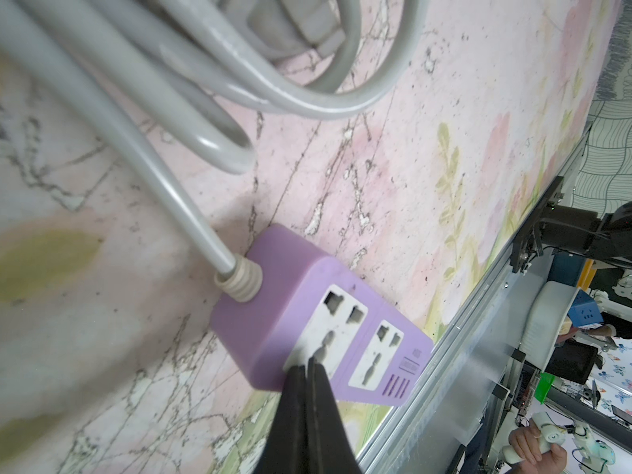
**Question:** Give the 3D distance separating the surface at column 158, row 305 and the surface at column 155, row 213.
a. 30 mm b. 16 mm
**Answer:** a

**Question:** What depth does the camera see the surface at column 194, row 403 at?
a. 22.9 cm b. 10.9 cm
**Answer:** b

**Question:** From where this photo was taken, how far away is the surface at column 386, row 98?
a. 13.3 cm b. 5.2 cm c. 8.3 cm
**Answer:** a

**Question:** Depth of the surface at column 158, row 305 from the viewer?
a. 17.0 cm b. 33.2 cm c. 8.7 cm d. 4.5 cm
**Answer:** c

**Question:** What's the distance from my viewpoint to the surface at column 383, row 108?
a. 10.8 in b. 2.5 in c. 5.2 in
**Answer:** c

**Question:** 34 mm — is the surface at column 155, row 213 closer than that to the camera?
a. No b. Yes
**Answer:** a

